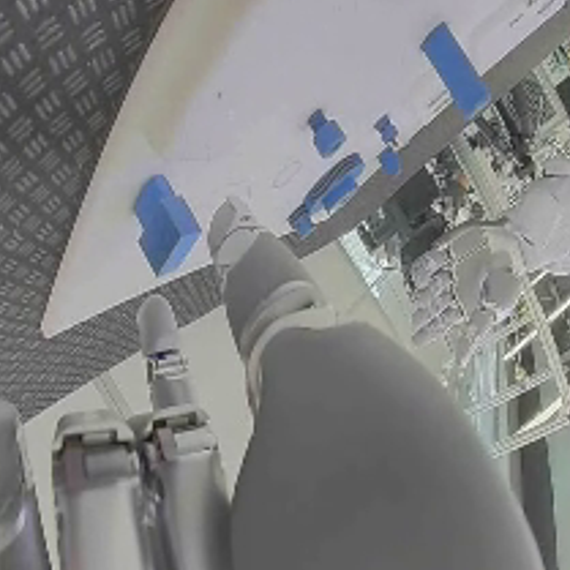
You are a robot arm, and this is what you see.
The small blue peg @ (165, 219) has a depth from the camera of 13.3 cm.
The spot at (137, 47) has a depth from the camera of 9.4 cm.
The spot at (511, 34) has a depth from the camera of 26.5 cm.
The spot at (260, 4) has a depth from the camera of 8.6 cm.
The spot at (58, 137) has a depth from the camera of 9.6 cm.
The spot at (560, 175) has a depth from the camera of 36.1 cm.
